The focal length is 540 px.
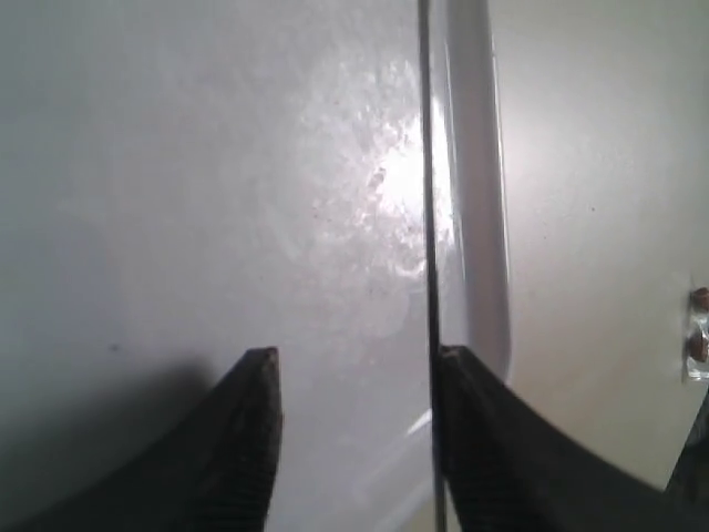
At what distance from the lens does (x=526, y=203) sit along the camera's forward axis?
0.249 metres

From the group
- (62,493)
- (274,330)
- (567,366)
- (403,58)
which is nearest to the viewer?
(62,493)

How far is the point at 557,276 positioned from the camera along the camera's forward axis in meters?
0.280

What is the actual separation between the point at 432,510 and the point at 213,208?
5.56 inches

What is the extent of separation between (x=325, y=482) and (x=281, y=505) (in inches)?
0.63

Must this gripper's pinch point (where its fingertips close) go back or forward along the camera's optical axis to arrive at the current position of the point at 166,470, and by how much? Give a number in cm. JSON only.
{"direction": "back", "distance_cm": 4.8}

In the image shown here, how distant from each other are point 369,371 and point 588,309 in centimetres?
20.0

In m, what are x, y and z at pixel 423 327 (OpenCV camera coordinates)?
(0.025, 0.030, 0.188)

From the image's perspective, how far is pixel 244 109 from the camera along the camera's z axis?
12.8cm

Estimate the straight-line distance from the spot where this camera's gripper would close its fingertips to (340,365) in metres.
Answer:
0.037

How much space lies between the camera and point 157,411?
0.375 ft

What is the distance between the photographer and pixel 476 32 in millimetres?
200

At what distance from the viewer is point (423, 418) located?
19.0 cm

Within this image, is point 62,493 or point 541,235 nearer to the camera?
point 62,493

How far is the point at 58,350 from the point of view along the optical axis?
0.325 feet

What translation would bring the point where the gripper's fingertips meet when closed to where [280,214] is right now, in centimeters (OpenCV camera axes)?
(-2.0, -3.9, 1.8)

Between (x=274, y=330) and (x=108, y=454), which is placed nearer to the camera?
(x=108, y=454)

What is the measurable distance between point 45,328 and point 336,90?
0.305 ft

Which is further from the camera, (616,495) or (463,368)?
(463,368)

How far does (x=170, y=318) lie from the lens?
11.5 cm

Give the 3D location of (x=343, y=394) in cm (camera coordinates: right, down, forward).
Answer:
(-0.2, 4.4, 15.8)

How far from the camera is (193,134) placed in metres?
0.118

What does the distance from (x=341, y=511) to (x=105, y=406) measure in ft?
0.275

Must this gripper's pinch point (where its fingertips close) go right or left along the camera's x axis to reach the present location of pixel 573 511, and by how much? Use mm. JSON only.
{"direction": "right", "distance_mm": 23}

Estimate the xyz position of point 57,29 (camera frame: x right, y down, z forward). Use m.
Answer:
(-0.052, -0.037, 0.097)

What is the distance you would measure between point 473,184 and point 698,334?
1.489 ft

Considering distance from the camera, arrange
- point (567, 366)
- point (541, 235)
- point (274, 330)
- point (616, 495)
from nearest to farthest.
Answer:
point (616, 495), point (274, 330), point (541, 235), point (567, 366)
